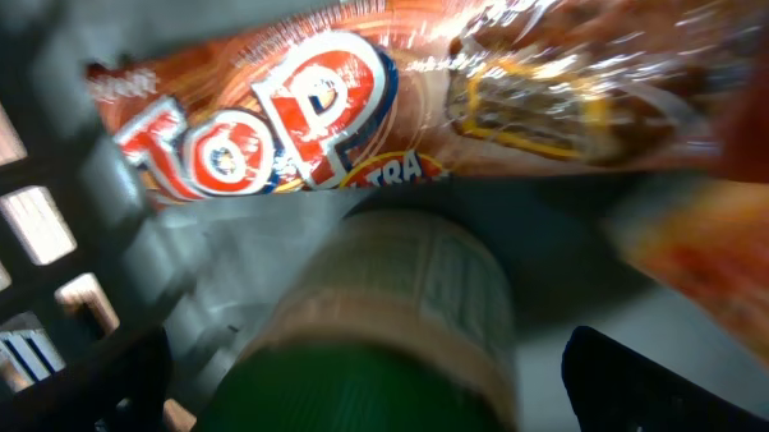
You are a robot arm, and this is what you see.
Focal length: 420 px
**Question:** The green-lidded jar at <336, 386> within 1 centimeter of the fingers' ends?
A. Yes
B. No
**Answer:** B

